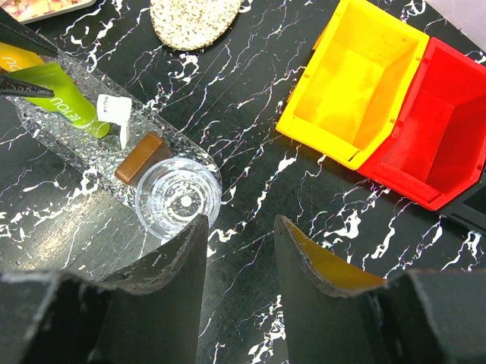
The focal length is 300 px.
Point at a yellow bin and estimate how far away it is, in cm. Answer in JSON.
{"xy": [342, 111], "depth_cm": 42.2}
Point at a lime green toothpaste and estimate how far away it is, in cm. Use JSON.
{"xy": [68, 102], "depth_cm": 26.6}
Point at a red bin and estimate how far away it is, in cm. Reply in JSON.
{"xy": [430, 158], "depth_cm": 42.9}
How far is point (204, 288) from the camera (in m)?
0.378
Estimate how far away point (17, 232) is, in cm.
35.9
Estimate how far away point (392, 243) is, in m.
0.412
